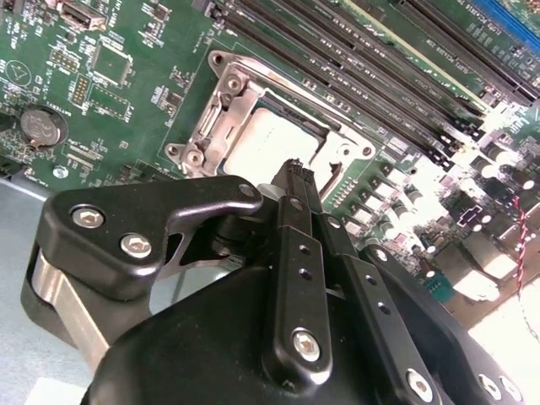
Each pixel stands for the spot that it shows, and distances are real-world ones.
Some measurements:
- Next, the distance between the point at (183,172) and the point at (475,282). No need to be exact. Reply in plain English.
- Roughly 7 in in a straight line.
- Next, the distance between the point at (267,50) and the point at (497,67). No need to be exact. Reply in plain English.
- Roughly 4 in in a straight line.
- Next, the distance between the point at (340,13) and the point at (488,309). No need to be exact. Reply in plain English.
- Roughly 8 in in a straight line.
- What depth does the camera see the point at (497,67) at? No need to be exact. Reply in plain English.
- I'd say 6 in.
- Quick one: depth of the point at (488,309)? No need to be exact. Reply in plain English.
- It's about 8 in away.
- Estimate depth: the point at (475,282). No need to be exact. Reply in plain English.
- It's roughly 8 in from the lens.
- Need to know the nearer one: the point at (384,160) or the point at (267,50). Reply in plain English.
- The point at (267,50), it seems.
